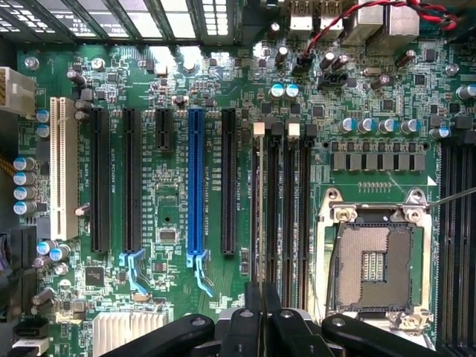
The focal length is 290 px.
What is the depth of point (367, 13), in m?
0.161
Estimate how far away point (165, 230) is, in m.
0.190
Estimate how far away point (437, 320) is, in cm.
19.4
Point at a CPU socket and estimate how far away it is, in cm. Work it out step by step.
Location: (372, 259)
Edge pixels: (372, 223), (372, 311)
Span in pixels = 311 − 223 = 88 px
Physical span ≈ 5.8 cm
Distance from the camera = focal length × physical span / span in pixels = 290 × 5.8 / 88 = 19.1 cm
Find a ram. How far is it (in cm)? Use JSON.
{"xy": [259, 207], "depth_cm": 18.8}
